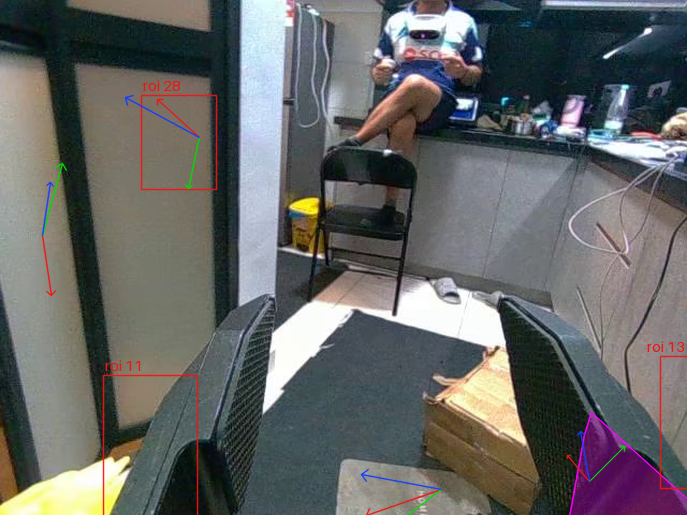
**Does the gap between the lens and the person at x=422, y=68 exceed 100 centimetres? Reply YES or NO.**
YES

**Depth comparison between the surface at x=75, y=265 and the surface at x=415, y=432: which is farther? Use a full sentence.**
Between the surface at x=75, y=265 and the surface at x=415, y=432, the more distant from the lens is the surface at x=415, y=432.

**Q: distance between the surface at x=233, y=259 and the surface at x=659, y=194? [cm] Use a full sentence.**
A string stretched from the surface at x=233, y=259 to the surface at x=659, y=194 would measure 98 centimetres.

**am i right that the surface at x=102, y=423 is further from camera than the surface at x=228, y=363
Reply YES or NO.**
YES

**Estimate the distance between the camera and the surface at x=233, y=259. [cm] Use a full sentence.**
The surface at x=233, y=259 is at a depth of 104 centimetres.

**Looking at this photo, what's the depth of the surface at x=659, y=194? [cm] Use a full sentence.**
The depth of the surface at x=659, y=194 is 95 centimetres.

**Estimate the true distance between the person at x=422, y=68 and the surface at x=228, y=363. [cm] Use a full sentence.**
The segment joining the person at x=422, y=68 and the surface at x=228, y=363 has a length of 192 centimetres.

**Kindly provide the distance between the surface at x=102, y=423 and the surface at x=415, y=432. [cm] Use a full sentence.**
Measured point to point, the surface at x=102, y=423 and the surface at x=415, y=432 are 77 centimetres apart.

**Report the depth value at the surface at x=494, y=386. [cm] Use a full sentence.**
The surface at x=494, y=386 is at a depth of 109 centimetres.

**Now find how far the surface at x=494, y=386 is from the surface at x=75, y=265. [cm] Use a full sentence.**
The Euclidean distance from the surface at x=75, y=265 to the surface at x=494, y=386 measures 98 centimetres.

